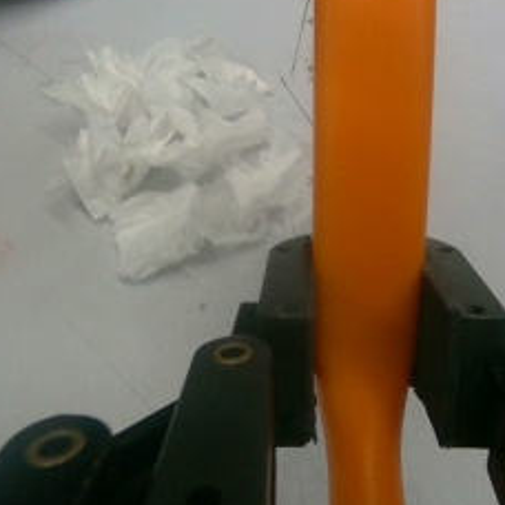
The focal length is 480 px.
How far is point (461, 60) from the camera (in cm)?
28.4
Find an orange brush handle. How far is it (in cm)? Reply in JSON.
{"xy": [375, 18], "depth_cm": 8.2}
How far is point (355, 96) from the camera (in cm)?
8.4
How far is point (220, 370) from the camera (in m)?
0.07
